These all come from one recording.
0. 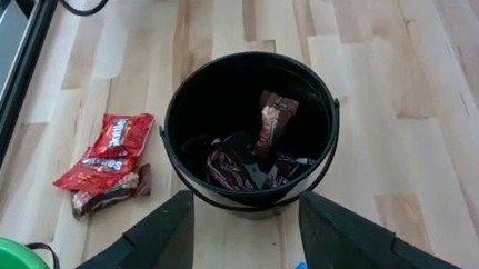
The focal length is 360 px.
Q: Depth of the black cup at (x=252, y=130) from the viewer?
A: 0.412 meters
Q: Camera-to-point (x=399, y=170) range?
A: 0.398 meters
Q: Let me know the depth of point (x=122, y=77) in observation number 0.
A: 0.501 meters
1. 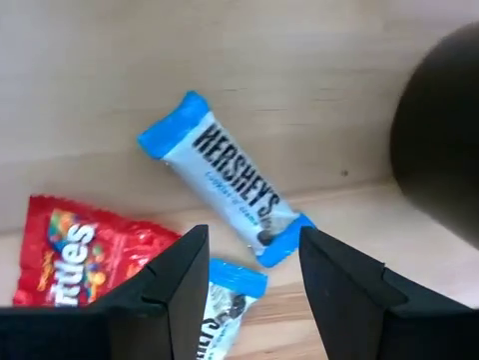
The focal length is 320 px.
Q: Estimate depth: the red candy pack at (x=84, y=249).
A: 0.142 meters
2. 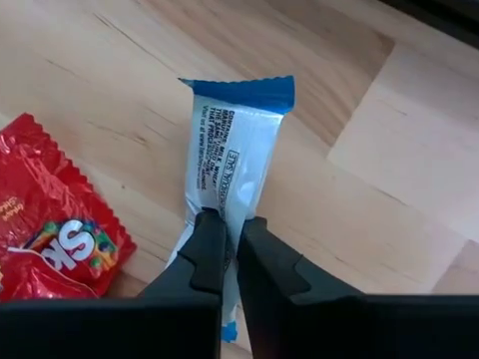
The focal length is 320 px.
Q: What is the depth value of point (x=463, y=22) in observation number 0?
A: 0.497 meters
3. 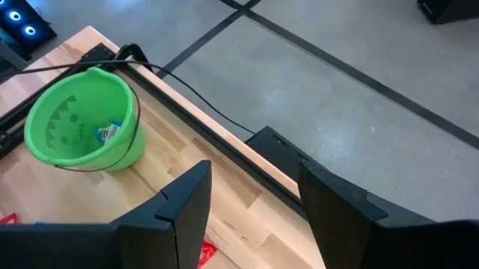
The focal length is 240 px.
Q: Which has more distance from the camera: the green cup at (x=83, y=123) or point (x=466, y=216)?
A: point (x=466, y=216)
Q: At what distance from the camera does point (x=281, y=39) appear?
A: 1.741 meters
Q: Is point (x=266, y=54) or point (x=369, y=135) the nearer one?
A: point (x=369, y=135)
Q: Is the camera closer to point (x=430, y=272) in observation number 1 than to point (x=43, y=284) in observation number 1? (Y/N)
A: N
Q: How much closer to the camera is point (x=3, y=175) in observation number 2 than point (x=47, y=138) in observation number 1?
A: 0.028 meters
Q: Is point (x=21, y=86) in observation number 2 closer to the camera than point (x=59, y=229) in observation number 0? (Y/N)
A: Y
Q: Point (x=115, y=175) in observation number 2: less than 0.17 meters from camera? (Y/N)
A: Y
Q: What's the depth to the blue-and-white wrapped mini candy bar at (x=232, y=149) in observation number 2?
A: 0.101 meters
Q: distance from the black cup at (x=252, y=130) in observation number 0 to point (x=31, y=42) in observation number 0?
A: 0.384 meters
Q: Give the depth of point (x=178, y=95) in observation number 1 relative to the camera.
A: 0.142 meters
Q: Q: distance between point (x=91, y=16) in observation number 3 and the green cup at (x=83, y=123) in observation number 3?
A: 2.017 meters
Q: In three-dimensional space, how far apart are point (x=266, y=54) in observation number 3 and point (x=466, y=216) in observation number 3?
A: 1.407 meters
